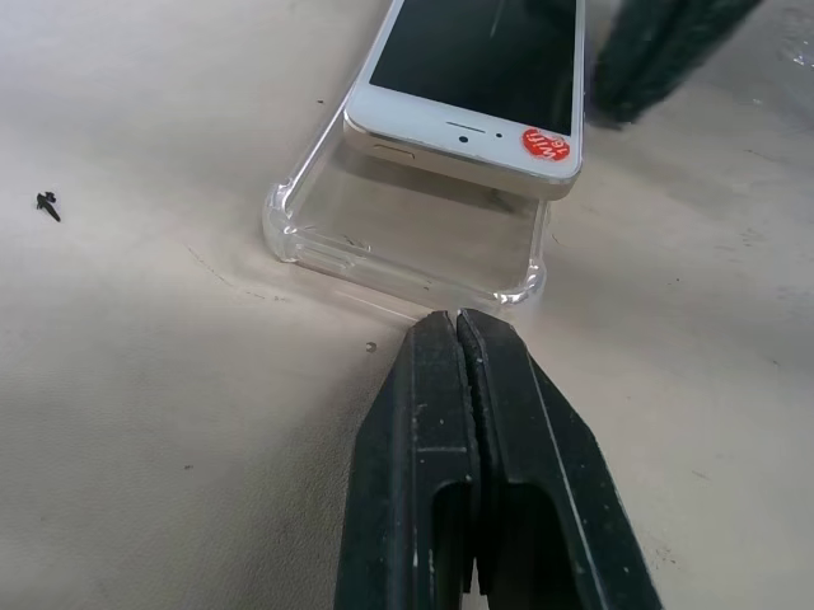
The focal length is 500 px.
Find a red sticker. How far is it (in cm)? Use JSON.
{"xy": [552, 149], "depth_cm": 11.2}
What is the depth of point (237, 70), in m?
0.138
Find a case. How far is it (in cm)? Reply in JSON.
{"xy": [439, 242], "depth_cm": 11.5}
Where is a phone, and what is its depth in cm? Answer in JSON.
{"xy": [467, 89], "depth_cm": 11.8}
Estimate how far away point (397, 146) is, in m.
0.109
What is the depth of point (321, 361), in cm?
9.7
